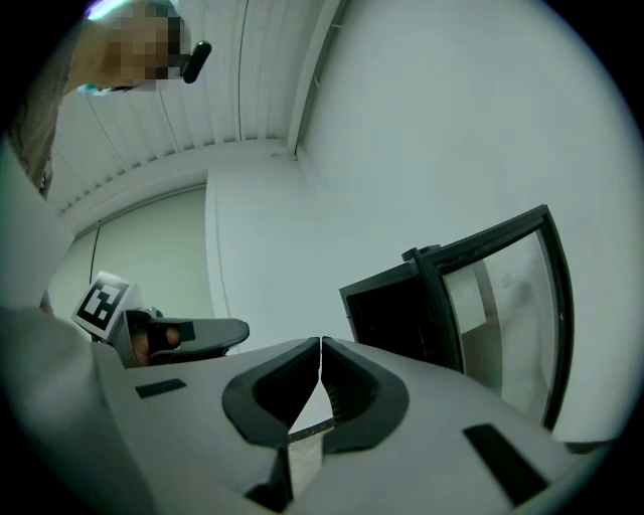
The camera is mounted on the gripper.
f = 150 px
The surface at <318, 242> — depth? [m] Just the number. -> 1.300
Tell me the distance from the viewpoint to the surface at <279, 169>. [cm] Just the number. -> 146.9
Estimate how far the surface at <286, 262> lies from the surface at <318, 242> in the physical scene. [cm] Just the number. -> 32.5
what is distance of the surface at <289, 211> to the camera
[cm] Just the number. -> 132.3
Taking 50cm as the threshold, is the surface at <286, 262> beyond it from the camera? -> Yes.
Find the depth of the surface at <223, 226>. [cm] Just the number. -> 110.5
